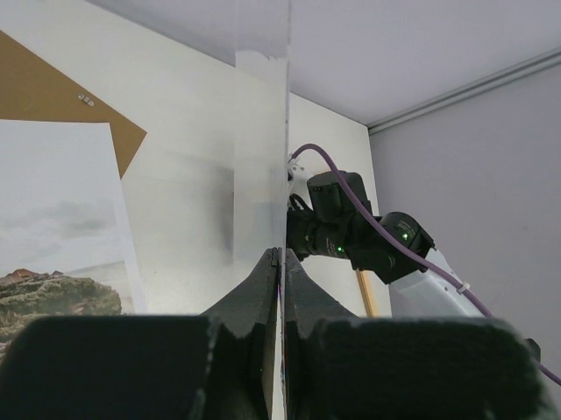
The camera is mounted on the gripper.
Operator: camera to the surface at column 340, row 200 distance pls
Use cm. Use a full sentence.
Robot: The camera sees the surface at column 340, row 200 at a depth of 44 cm.
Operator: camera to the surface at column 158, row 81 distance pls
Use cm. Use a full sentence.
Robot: The camera sees the surface at column 158, row 81 at a depth of 55 cm.
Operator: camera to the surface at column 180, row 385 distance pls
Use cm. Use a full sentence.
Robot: The camera sees the surface at column 180, row 385 at a depth of 3 cm.
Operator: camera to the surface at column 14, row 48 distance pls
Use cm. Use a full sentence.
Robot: The camera sees the surface at column 14, row 48 at a depth of 42 cm.
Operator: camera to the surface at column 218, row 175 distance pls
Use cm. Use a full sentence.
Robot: The camera sees the surface at column 218, row 175 at a depth of 61 cm.
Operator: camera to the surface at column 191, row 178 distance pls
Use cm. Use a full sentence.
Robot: The camera sees the surface at column 191, row 178 at a depth of 57 cm.
